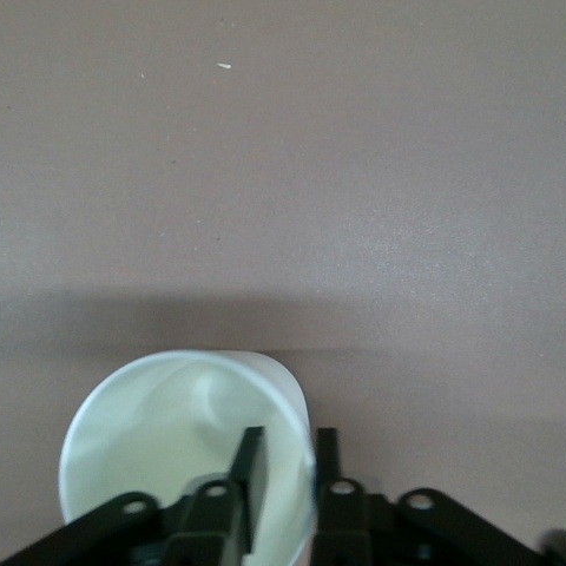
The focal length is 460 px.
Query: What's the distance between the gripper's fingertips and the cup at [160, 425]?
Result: Something like 5.3 centimetres.
